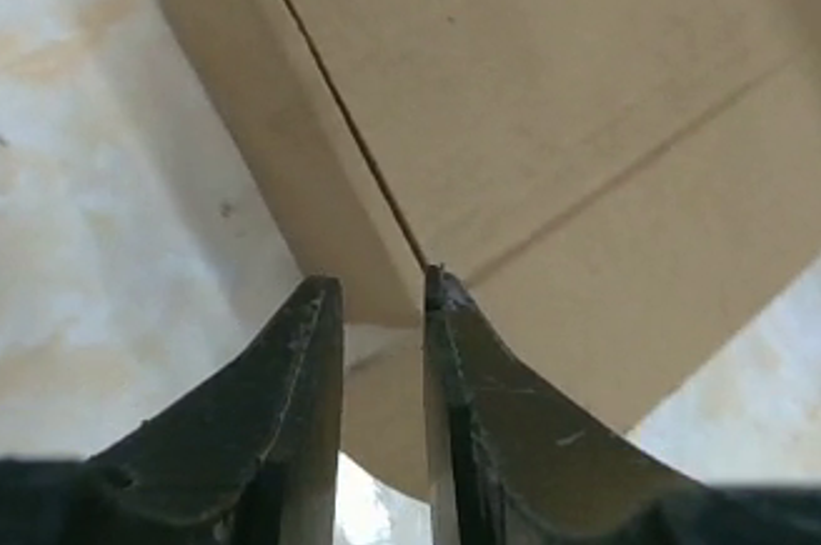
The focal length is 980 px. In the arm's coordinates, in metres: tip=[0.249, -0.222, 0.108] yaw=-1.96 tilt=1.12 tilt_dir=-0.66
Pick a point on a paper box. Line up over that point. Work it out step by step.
Paper box: at (561, 46)
Where the gripper would land: (196, 318)
Error right in the picture ≈ 0.068 m
Error up in the picture ≈ 0.060 m
Picture right, in the arm's axes = (cos(yaw), sin(yaw)) = (cos(-1.96), sin(-1.96)) = (-0.379, -0.925)
Picture up, in the arm's axes = (-sin(yaw), cos(yaw)) = (0.925, -0.379)
Move = error right · picture right + error up · picture up = 0.068 · (-0.379, -0.925) + 0.060 · (0.925, -0.379) = (0.030, -0.086) m
Goal = tip + move = (0.249, -0.222) + (0.030, -0.086) = (0.279, -0.308) m
Distance to move = √(0.030² + (-0.086)²) = 0.091 m
Lined up already (within 0.02 m)? 0.091 ≥ 0.02, so no
